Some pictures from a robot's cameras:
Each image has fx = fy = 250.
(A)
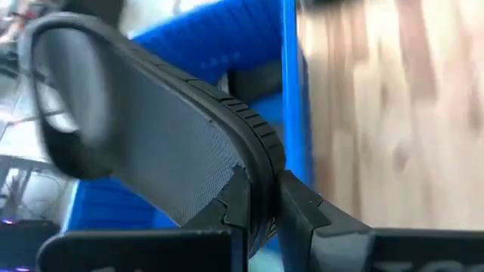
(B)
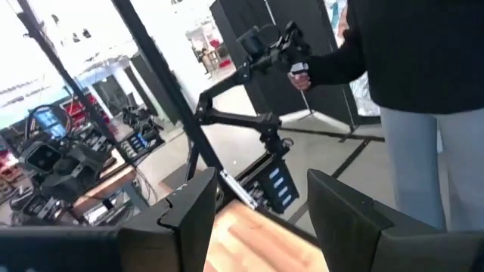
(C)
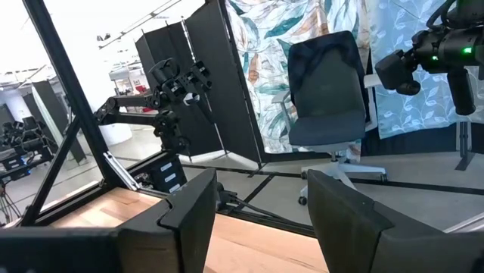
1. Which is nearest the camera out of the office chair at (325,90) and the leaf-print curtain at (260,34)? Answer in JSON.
{"answer": "office chair"}
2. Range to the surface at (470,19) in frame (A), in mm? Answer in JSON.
{"answer_mm": 438}
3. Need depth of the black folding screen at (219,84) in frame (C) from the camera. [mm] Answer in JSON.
{"answer_mm": 2639}
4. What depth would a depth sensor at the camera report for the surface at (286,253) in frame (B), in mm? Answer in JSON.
{"answer_mm": 548}
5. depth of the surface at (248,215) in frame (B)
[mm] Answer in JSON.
{"answer_mm": 718}
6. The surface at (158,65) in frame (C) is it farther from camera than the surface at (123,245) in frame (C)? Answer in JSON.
{"answer": true}
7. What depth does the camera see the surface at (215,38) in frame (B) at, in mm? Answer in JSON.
{"answer_mm": 4669}
